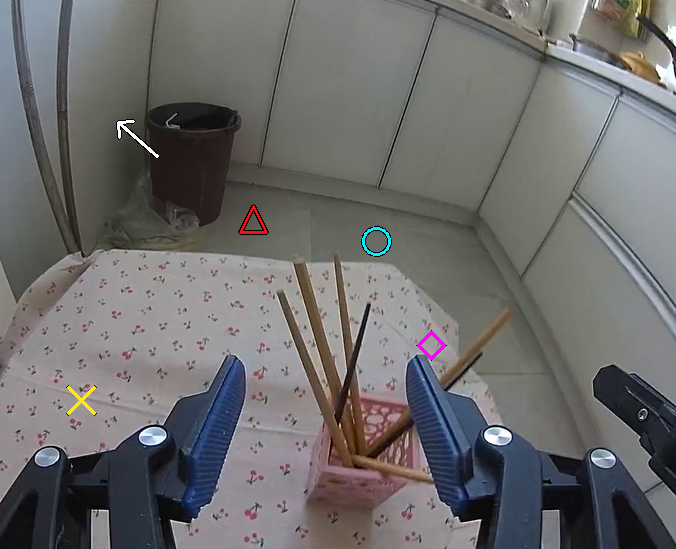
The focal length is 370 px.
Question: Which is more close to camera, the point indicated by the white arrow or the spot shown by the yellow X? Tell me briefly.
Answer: Closer: the spot shown by the yellow X

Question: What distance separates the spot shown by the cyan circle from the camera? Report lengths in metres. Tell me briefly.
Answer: I'd say 1.169 meters.

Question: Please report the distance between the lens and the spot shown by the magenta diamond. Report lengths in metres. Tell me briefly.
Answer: It's roughly 0.493 meters from the lens.

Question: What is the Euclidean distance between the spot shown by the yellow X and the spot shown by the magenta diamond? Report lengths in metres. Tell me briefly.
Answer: I get 0.438 meters.

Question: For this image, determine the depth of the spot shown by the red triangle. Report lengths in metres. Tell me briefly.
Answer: 1.096 meters or so.

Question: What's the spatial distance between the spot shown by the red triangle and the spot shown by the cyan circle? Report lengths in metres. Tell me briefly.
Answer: About 0.384 meters.

